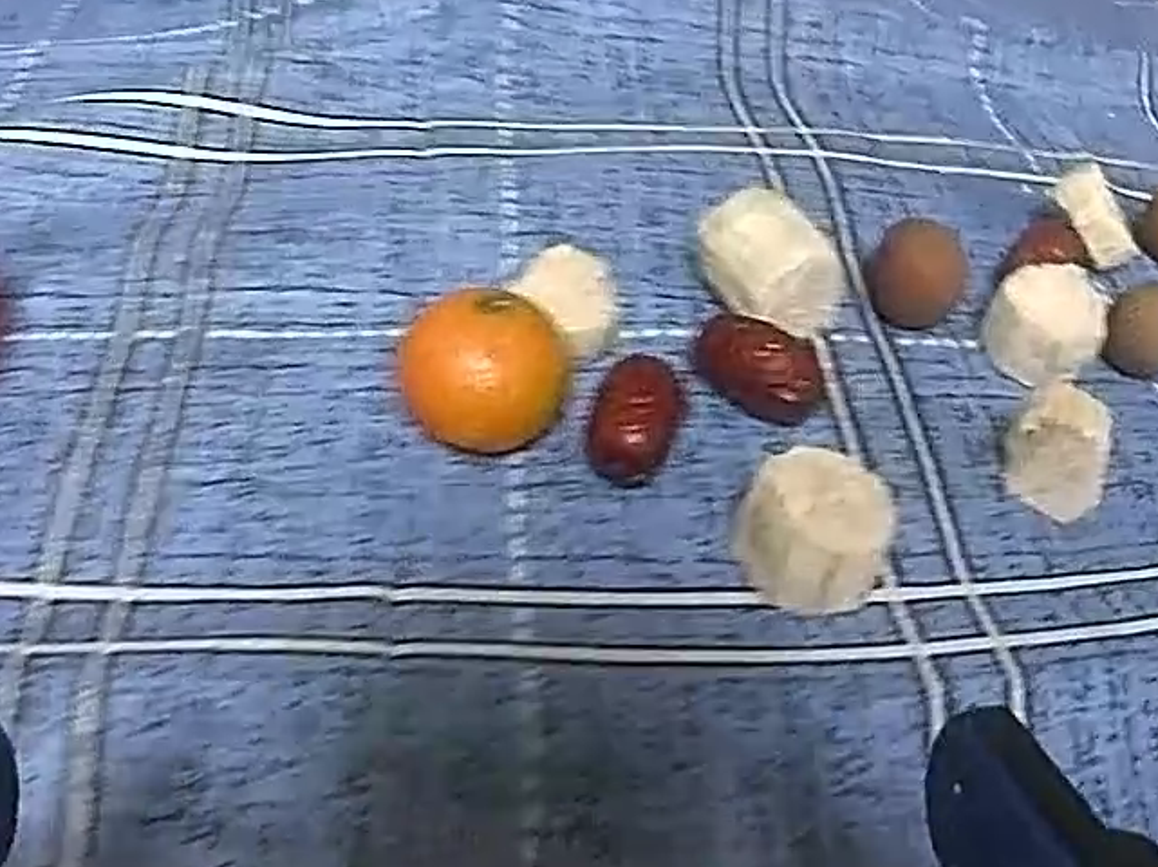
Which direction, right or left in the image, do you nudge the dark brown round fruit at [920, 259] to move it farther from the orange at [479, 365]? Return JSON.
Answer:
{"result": "right"}
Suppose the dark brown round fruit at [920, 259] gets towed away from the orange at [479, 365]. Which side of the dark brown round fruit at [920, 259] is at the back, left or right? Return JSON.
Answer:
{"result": "left"}
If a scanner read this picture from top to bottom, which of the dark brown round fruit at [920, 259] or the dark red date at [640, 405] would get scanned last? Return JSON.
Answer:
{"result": "the dark red date"}
